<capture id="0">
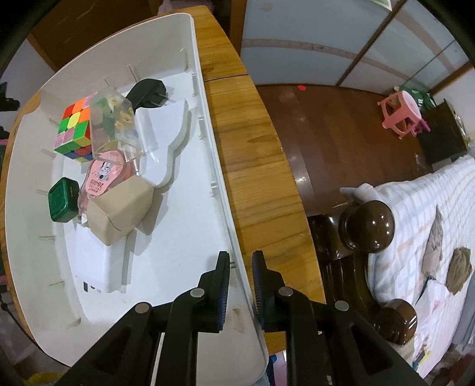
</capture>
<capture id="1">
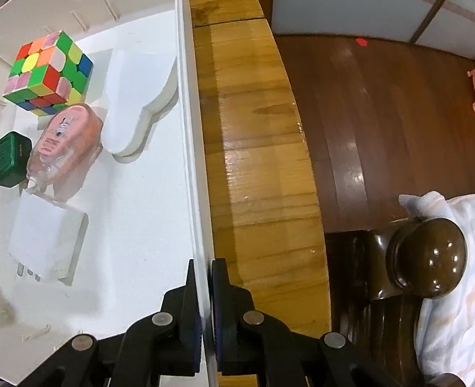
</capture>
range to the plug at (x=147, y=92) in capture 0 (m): 0.142
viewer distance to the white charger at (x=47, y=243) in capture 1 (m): 0.139
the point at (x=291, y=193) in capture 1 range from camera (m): 0.171
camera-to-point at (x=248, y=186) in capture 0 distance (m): 0.167
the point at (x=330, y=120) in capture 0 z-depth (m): 0.914
